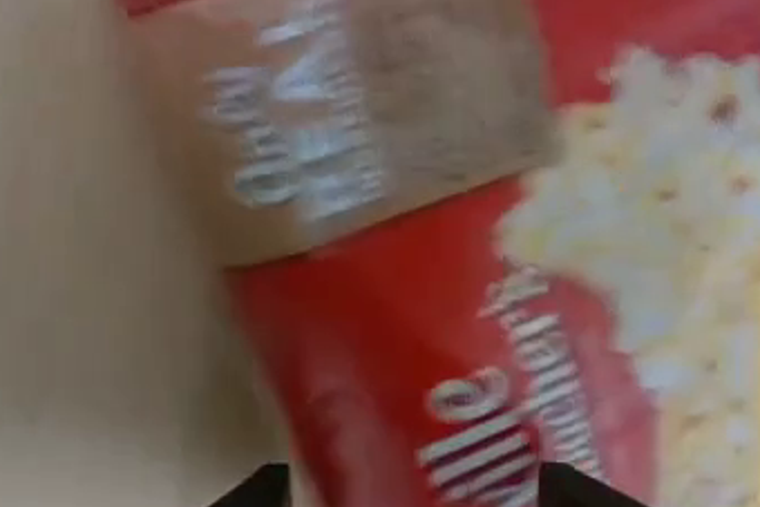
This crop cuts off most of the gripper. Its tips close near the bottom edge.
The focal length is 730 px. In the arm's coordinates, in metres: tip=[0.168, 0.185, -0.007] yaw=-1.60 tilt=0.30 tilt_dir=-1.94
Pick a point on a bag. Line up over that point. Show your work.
Bag: pixel (584, 340)
Spot straight below the gripper: (409, 464)
Error right in the picture ~ 0.028 m
Error up in the picture ~ 0.018 m
Picture right, in the arm's axes = (cos(yaw), sin(yaw)) = (cos(-1.60), sin(-1.60)) = (-0.029, -1.000)
Picture up, in the arm's axes = (-sin(yaw), cos(yaw)) = (1.000, -0.029)
Move = error right * picture right + error up * picture up = 0.028 * (-0.029, -1.000) + 0.018 * (1.000, -0.029) = (0.017, -0.029) m
Goal = tip + move = (0.168, 0.185) + (0.017, -0.029) = (0.185, 0.156) m
Distance to move = sqrt(0.017**2 + (-0.029)**2) = 0.034 m
Lined up to begin with (within 0.02 m)? 0.034 >= 0.02, so no
